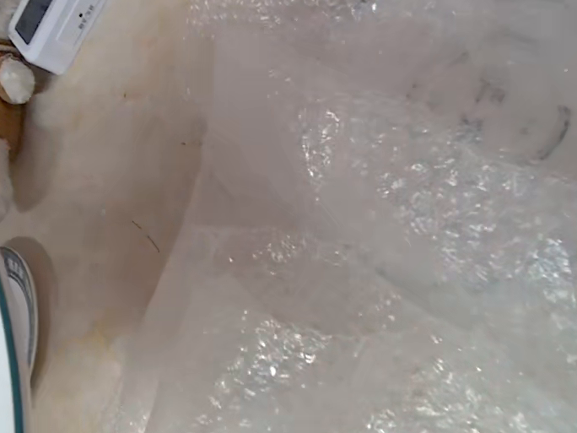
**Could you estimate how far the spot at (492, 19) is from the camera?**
roughly 32.9 cm

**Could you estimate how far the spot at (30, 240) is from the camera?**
roughly 52.9 cm

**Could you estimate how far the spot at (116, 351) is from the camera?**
roughly 41.7 cm

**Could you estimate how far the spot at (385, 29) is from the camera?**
roughly 36.2 cm

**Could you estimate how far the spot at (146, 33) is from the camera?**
roughly 50.4 cm

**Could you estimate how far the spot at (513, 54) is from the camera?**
roughly 31.9 cm

